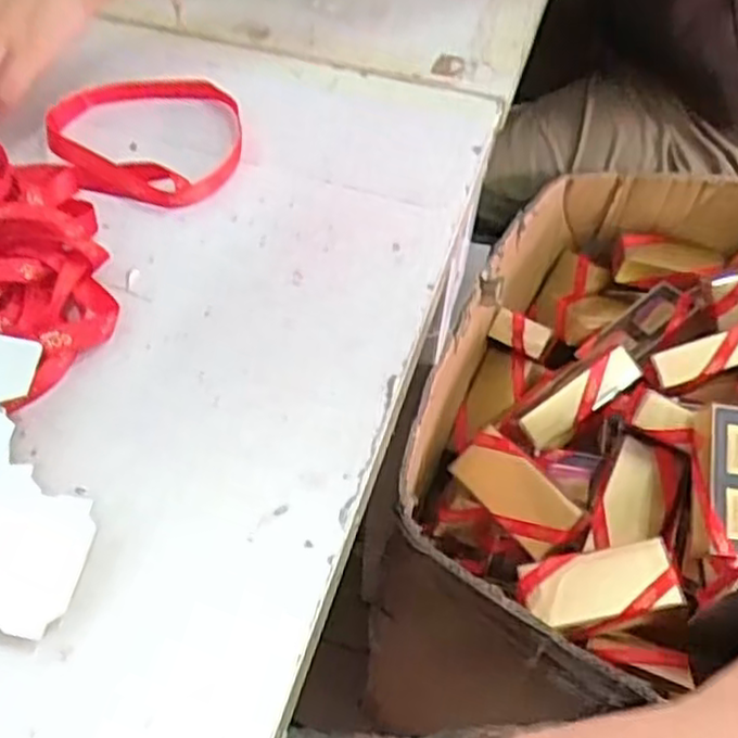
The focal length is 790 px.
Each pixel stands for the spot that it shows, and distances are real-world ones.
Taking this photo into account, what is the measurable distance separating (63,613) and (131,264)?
18.7 cm

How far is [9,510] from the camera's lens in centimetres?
29.8

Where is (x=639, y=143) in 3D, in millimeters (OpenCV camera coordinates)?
(281, -233, 817)

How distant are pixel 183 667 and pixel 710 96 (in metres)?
0.753

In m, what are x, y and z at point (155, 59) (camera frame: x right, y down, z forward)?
(-0.146, -0.211, 0.538)

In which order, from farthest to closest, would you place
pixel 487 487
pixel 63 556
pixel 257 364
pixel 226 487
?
pixel 487 487
pixel 257 364
pixel 226 487
pixel 63 556

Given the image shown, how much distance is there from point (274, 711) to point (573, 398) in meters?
0.470

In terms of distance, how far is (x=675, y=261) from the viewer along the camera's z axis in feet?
2.828

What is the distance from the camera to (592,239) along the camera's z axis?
88.4 cm

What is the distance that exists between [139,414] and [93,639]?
99 millimetres

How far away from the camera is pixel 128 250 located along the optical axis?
1.337 ft

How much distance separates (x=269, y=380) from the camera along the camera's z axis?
1.165 ft

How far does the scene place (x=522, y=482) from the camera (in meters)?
0.676

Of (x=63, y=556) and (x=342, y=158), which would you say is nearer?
(x=63, y=556)

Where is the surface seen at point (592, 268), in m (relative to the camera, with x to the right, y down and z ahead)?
(0.248, -0.112, 0.876)

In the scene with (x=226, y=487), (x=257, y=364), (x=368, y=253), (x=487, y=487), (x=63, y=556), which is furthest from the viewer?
(x=487, y=487)

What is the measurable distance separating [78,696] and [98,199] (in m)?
0.262

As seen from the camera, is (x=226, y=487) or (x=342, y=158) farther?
(x=342, y=158)

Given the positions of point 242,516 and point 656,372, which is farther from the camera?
point 656,372

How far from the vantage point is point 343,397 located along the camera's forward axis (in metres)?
0.351

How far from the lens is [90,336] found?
0.365m

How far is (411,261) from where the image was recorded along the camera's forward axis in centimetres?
40.9

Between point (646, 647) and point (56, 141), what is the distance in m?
0.542
